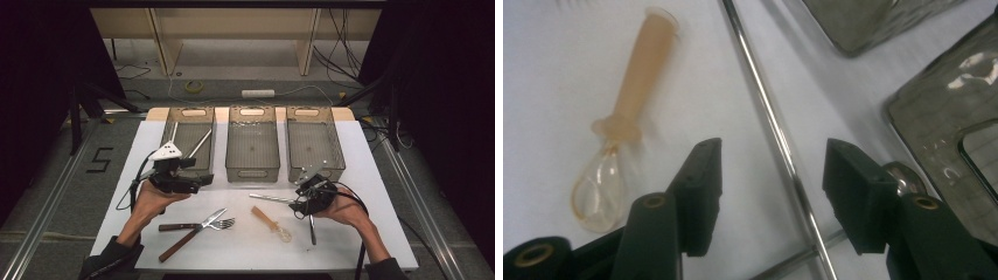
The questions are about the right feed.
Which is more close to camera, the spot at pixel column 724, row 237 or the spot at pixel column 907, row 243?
Pretty sure it's the spot at pixel column 907, row 243.
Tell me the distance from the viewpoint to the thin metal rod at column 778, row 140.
14.8 cm or so.
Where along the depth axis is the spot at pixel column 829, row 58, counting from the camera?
16.2 cm from the camera.
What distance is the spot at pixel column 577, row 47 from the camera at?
16.0 cm or so.
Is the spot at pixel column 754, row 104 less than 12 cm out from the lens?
no
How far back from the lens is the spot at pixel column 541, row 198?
Looks like 13.7 cm.
